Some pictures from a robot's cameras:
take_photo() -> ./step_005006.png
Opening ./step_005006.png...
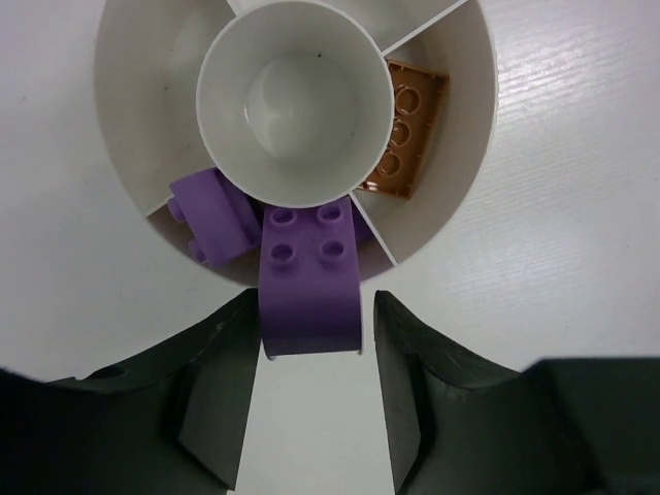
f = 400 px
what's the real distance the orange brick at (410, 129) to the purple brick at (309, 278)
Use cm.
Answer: The distance is about 10.2 cm.
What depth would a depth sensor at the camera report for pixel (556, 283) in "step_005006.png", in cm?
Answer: It's 27.4 cm away.
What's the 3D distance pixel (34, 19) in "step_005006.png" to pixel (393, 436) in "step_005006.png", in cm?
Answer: It comes to 26.9 cm.
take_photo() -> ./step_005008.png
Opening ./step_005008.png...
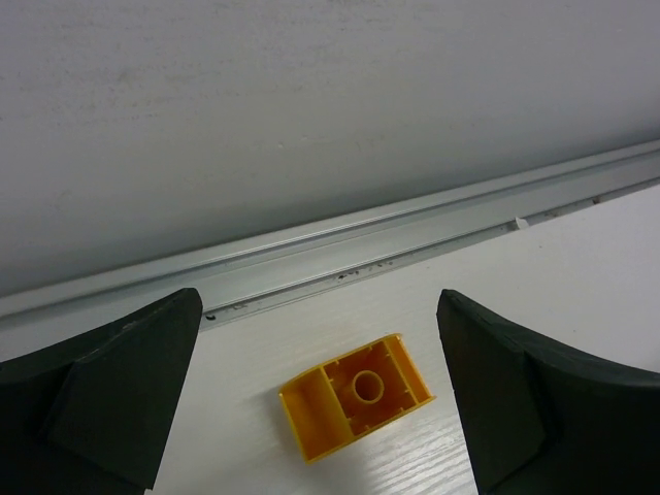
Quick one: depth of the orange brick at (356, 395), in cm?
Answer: About 15.9 cm.
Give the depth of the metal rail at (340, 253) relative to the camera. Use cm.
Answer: Looks like 25.8 cm.
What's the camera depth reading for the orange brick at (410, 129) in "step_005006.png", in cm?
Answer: The orange brick at (410, 129) in "step_005006.png" sits about 19.2 cm away.
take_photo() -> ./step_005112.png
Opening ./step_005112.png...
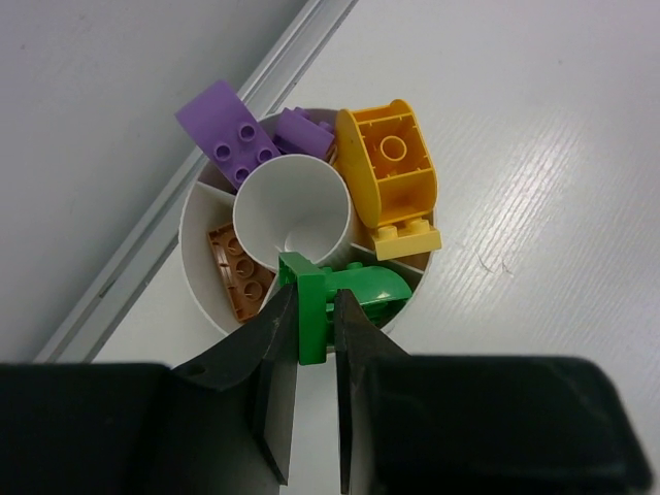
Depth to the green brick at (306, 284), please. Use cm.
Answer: Around 13.6 cm.
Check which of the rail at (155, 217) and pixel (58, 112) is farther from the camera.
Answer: It would be the rail at (155, 217).
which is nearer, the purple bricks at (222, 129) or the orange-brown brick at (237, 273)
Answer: The purple bricks is in front.
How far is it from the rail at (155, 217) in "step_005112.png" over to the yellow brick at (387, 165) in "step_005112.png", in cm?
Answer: They're about 26.5 cm apart.
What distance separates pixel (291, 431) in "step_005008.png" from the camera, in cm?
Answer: Approximately 17.8 cm.
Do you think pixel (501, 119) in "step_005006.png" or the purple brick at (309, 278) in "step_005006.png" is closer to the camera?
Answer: The purple brick at (309, 278) in "step_005006.png" is the nearer one.
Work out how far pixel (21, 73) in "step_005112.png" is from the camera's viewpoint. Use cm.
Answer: Maybe 24.6 cm.
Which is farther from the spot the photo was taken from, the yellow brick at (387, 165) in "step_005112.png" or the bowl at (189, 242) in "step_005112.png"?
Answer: I'd go with the bowl.
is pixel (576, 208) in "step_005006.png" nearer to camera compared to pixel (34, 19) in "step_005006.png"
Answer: No.
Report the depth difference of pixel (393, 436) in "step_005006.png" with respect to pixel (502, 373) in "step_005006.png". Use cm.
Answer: It's 3.2 cm deeper.
